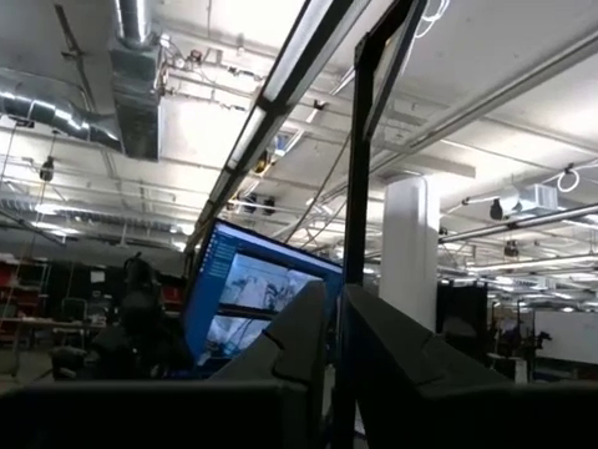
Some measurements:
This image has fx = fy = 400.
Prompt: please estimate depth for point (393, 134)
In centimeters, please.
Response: 220.7 cm.

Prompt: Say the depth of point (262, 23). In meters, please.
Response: 1.645 m.

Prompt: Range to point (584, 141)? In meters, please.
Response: 2.119 m.

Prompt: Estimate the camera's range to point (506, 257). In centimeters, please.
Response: 403.2 cm.

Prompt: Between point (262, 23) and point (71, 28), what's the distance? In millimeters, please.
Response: 925 mm.

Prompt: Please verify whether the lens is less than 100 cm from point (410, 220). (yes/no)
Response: No.

